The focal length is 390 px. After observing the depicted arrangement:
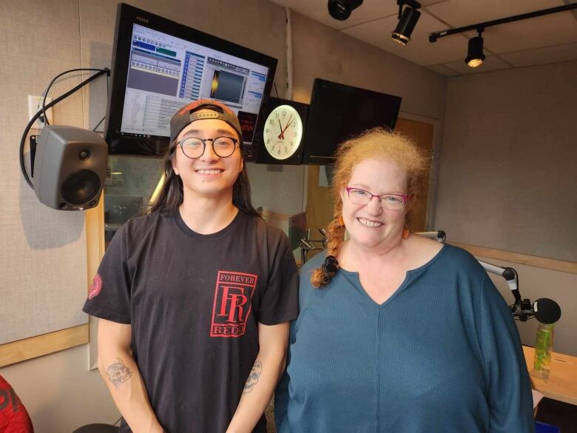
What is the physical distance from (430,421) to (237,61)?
1790mm

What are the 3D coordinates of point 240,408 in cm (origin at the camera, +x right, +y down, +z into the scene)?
(-15, 58, 118)

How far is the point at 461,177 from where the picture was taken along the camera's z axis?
4.36 meters

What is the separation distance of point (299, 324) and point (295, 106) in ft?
5.47

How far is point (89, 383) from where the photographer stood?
192 cm

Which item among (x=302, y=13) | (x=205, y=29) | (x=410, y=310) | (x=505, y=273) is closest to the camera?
(x=410, y=310)

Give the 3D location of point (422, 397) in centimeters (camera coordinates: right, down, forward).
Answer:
(34, 46, 101)

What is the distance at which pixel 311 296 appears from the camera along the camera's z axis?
48.2 inches

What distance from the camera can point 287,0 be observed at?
98.0 inches

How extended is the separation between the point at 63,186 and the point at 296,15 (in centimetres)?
200

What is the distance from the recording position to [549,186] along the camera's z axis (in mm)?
3791

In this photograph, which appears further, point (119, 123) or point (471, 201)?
point (471, 201)

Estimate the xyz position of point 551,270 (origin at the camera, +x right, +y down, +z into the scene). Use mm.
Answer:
(2555, 525, 3830)

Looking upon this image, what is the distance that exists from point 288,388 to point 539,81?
3.95m

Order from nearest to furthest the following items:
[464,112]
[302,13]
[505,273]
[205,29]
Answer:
[505,273], [205,29], [302,13], [464,112]

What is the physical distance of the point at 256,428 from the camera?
4.13 feet

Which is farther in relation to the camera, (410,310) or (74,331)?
(74,331)

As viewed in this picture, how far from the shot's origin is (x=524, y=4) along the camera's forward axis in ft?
7.93

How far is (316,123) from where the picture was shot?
2.70m

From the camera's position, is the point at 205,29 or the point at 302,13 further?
the point at 302,13

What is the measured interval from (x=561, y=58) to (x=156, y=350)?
4113 millimetres

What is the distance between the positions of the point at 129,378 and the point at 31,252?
2.83 ft

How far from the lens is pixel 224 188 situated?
117 cm
